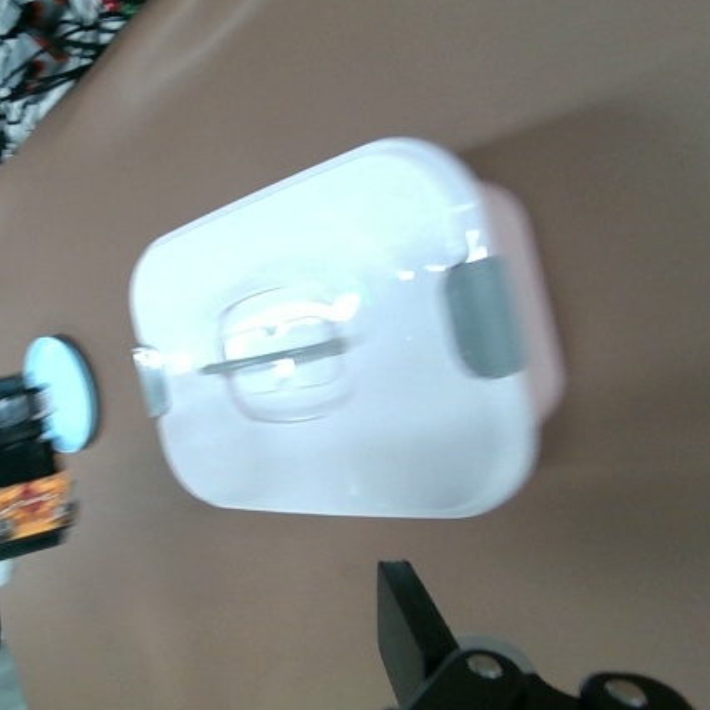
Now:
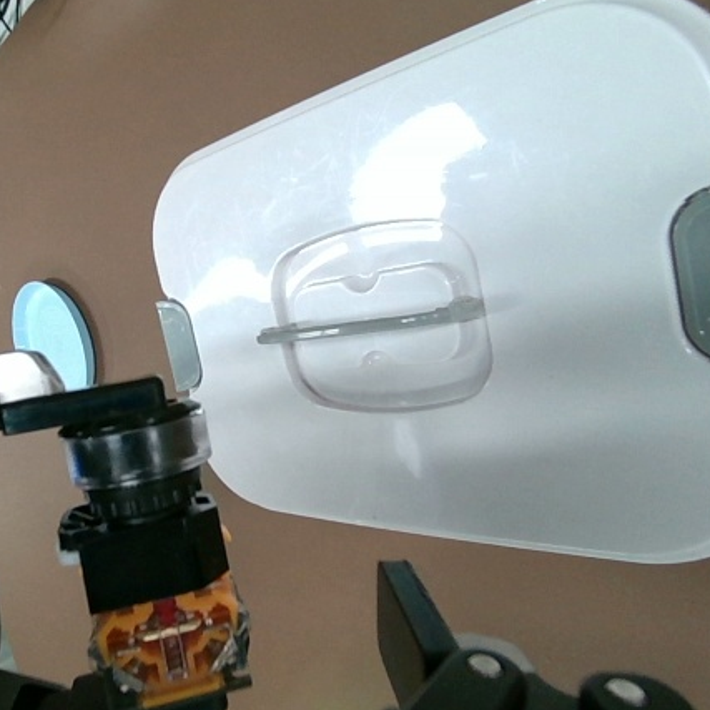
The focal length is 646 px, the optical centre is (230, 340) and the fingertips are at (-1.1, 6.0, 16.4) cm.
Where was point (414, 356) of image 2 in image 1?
[308, 380]
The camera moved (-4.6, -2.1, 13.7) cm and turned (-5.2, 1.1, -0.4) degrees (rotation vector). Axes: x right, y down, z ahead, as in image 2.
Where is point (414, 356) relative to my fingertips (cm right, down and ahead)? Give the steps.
Same point in image 1: (308, 380)
Lens distortion: small
Corrected for the turn = (308, 380) rotated by (5.2, -1.1, 0.4) degrees = (295, 322)
Shift in x = 295 - 414 = -119 px
Pixels from centre = 295 - 230 = 65 px
Depth = (focal length × move right - pixels from centre × move ahead) / shift = (646 × (-4.6) - 65 × 13.7) / (-119) = (-2971.6 - 890.5) / (-119) = -3862.1 / (-119) = 32.5 cm
Right of the camera = (x - centre x) × depth / focal length = (414 - 230) × 32.5 / 646 = 9.3 cm
Down from the camera = (y - centre y) × depth / focal length = (356 - 340) × 32.5 / 646 = 0.8 cm
From the fingertips = (right, down, depth) - fingertips = (9.3, 0.8, 32.5) - (-1.1, 6.0, 16.4) = (10.4, -5.2, 16.1) cm
If I closed now, would that point be between the fingertips? no
